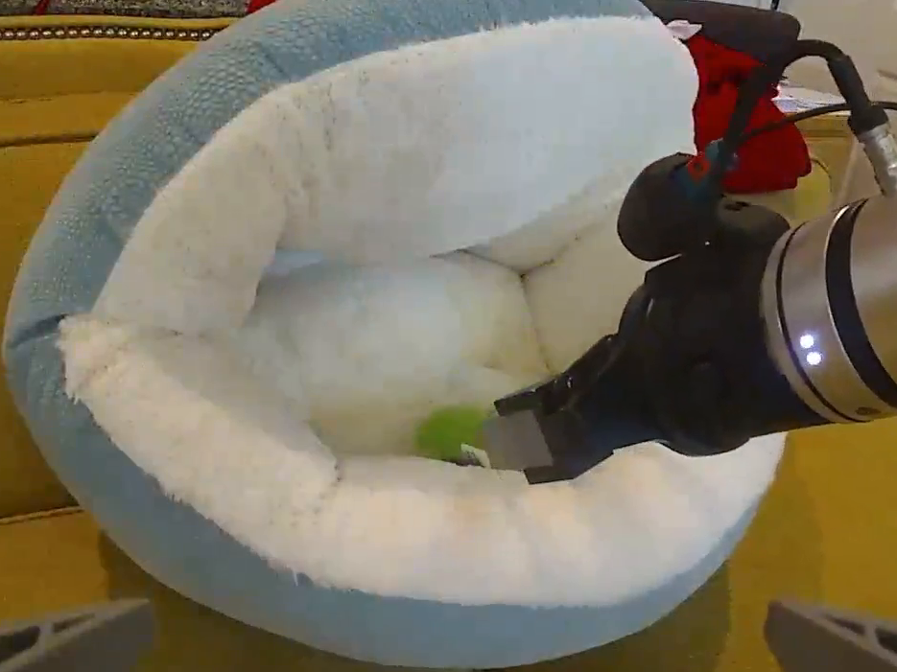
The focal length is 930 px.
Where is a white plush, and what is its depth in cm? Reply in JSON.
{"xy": [387, 243], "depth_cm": 49.8}
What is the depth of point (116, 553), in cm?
54.7
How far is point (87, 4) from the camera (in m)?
1.345
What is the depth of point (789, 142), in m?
0.952
